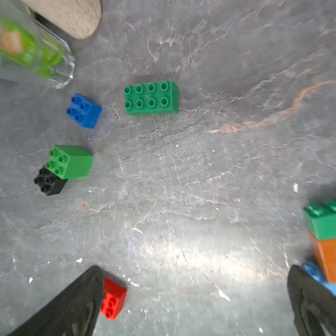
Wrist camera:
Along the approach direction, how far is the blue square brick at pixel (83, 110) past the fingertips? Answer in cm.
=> 19.3 centimetres
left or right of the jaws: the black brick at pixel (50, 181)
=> Left
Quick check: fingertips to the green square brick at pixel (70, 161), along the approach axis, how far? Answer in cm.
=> 15.5 centimetres
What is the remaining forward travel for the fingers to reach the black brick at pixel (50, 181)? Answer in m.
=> 0.166 metres
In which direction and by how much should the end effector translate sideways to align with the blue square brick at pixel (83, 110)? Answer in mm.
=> 151 millimetres left
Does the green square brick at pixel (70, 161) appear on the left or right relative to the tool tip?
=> Left
